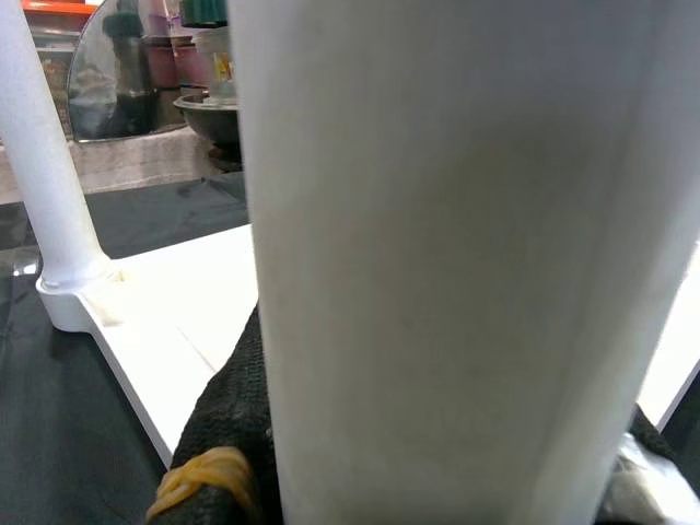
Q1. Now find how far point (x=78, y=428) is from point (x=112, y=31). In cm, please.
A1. Approximately 103.3 cm

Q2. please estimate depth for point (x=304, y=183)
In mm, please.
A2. Approximately 49 mm

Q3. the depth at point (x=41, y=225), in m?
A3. Approximately 0.271 m

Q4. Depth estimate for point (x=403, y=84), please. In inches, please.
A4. Approximately 1.7 in

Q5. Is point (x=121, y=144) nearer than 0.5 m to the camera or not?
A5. No

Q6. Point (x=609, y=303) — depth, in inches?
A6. Approximately 1.9 in

